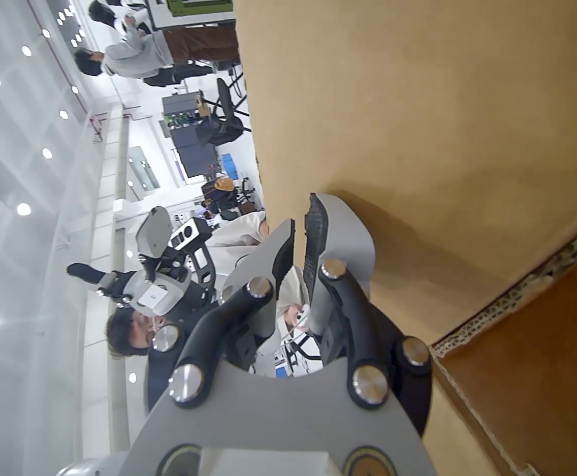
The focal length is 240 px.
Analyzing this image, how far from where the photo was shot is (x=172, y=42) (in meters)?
1.861

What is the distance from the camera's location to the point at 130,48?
1732 millimetres

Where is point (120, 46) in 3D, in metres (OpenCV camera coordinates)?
(-1.352, -1.515, 1.702)

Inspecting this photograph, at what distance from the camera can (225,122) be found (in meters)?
2.399

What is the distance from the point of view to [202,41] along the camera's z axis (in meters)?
1.928

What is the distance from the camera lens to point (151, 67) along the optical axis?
6.215 ft

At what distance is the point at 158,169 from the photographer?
20.053 ft

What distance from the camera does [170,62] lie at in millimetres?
1966

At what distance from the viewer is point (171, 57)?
1.945 meters

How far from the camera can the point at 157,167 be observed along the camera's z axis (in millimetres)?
6094
